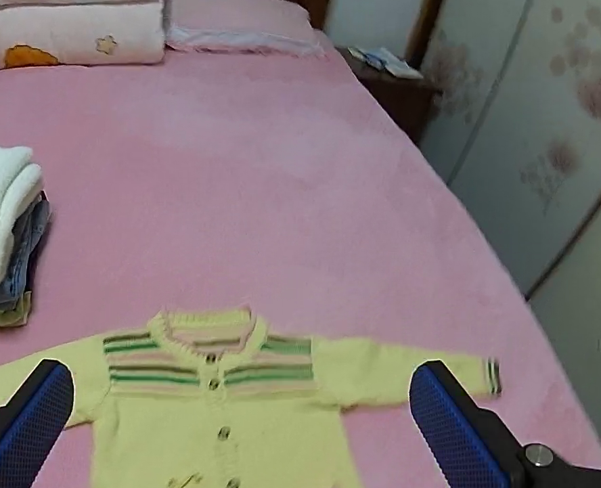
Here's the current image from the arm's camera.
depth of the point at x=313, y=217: 807 mm
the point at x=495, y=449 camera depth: 75 mm
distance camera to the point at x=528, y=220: 1499 mm
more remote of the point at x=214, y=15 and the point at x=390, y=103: the point at x=390, y=103
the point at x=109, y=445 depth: 392 mm
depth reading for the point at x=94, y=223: 644 mm
